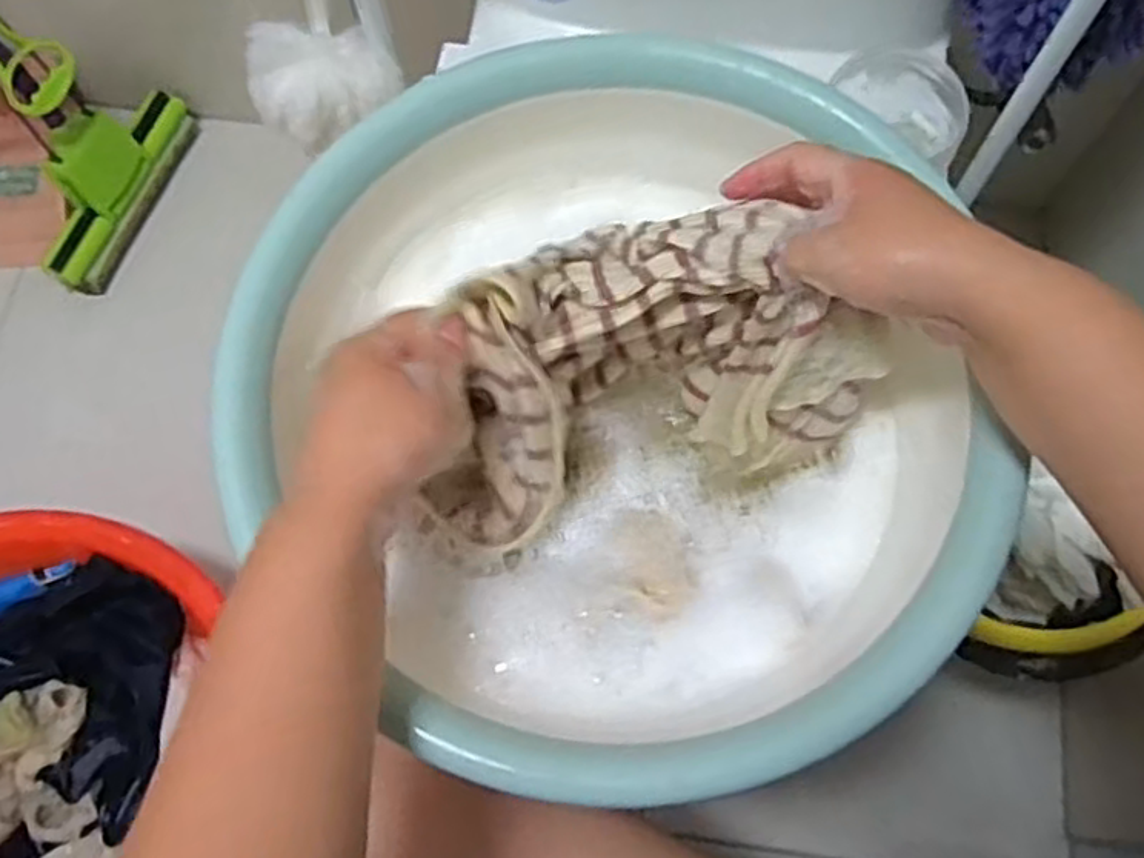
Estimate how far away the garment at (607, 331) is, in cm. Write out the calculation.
Edges: (423, 497), (873, 366)
Actual size ≈ 23.7 cm
Size in pixels = √((873 − 423)² + (497 − 366)²) = 469 px
Focal length ≈ 950 px
Depth = focal length × actual size ÷ size in pixels = 950 × 23.7 ÷ 469 = 48.0 cm
